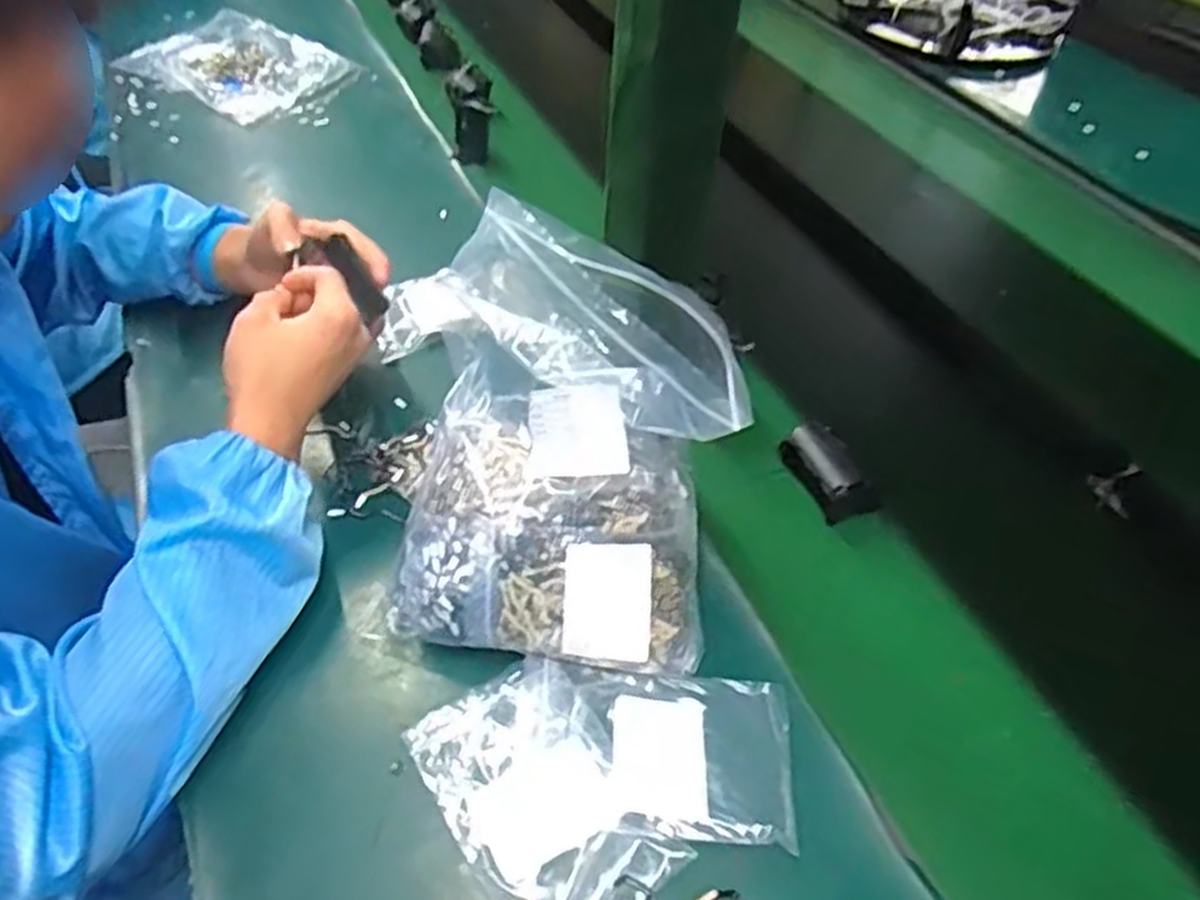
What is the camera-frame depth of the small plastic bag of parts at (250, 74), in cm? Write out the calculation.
Edges: (110, 64), (360, 70)
Real span parallel to the image plane ≈ 31.1 cm
Span in pixels = √((360 − 110)² + (70 − 64)²) = 250 px
Focal length ≈ 840 px
Depth = focal length × real span / span in pixels = 840 × 31.1 / 250 = 104.5 cm
